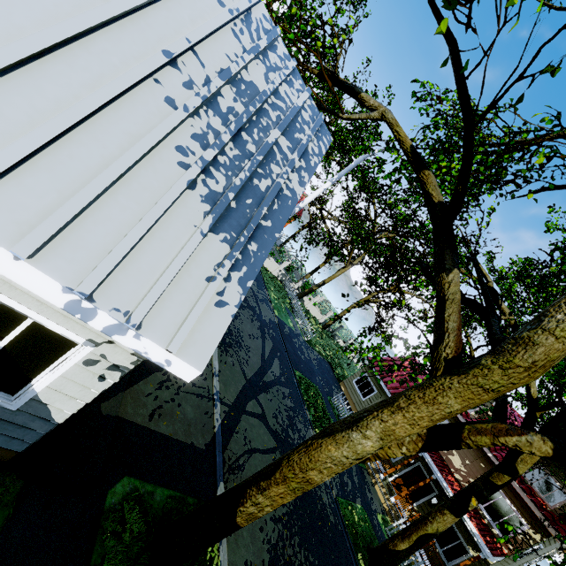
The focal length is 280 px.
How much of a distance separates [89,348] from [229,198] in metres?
2.34

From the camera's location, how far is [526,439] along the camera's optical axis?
11.7 feet

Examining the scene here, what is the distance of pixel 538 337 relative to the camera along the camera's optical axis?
319 cm

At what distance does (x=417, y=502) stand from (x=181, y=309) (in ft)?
66.2

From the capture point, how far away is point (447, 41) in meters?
3.05

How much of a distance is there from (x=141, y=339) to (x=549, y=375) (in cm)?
1044

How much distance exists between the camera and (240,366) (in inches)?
458

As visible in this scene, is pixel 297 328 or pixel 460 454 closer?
pixel 460 454

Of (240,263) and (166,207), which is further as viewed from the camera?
(240,263)

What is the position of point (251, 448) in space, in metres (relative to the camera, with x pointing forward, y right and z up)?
(8.88, -0.99, -5.20)

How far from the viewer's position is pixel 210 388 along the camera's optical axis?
9031 millimetres

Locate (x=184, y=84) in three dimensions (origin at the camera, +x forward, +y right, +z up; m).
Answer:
(3.16, -1.10, 2.21)

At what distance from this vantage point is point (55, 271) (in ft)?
7.25

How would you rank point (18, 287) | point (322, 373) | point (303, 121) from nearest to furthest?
point (18, 287)
point (303, 121)
point (322, 373)

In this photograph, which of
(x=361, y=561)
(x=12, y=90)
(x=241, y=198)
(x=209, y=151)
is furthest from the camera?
(x=361, y=561)

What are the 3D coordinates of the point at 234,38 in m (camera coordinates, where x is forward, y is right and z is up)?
(3.76, -0.64, 3.25)

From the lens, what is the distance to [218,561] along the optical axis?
5672mm

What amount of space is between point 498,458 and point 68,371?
20184mm

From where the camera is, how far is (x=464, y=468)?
52.7 feet

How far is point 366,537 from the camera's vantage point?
11500 millimetres

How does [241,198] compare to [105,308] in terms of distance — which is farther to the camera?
[241,198]

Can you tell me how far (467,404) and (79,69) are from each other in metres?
5.15

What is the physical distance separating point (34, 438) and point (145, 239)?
323 centimetres
